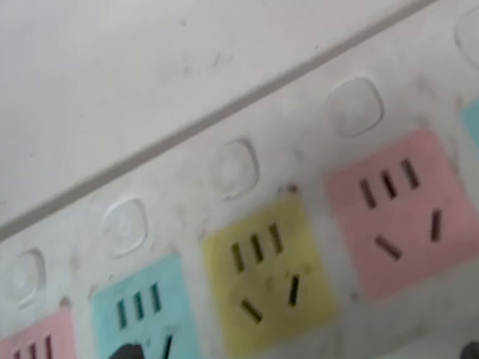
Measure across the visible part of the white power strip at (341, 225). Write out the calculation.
True size ≈ 7.6 cm
Edge pixels: (281, 87), (394, 347)
Size in the image = √((394 − 281)² + (347 − 87)²) = 283 px
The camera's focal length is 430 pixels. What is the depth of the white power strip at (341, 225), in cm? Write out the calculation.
Depth = focal length × true size / size in the image = 430 × 7.6 / 283 = 11.5 cm
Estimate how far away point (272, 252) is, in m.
0.124
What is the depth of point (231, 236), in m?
0.129
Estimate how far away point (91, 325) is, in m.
0.135
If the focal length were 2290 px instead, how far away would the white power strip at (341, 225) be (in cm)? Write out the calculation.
Depth = focal length × true size / size in the image = 2290 × 7.6 / 283 = 61.5 cm
